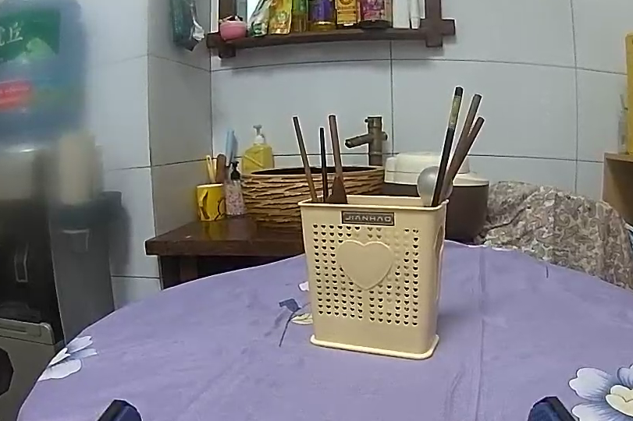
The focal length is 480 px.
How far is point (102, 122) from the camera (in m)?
1.145
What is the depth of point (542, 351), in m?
0.470
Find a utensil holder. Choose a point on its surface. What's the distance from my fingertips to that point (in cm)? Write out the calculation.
Where the fingertips would meet: pixel (338, 398), depth ≈ 12.9 cm
Utensil holder: pixel (375, 274), depth ≈ 46.9 cm
Ahead = object depth - fingertip depth = 46.9 - 12.9 = 34.0 cm
Right of the fingertips ≈ 3.8 cm
Down from the fingertips ≈ -2.8 cm
Distance = √(ahead² + right² + down²) = √(34.0² + 3.8² + (-2.8)²) = 34.3 cm
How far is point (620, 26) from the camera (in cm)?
122.0
